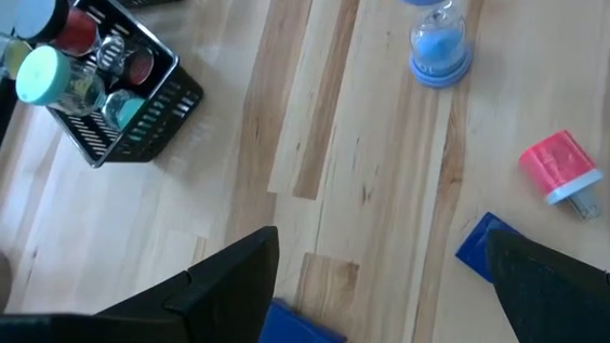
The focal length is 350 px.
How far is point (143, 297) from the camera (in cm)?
6.4
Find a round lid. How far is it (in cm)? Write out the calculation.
Position in the image: (44, 69)
Endpoints: (29, 103), (56, 50)
Apparent size = sqrt((56 - 29)^2 + (103 - 50)^2) = 59 px
Actual size: about 4.2 cm
Distance from the camera = focal length * actual size / apparent size = 350 * 4.2 / 59 = 24.9 cm
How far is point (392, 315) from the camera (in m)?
0.238
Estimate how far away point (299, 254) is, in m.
0.267
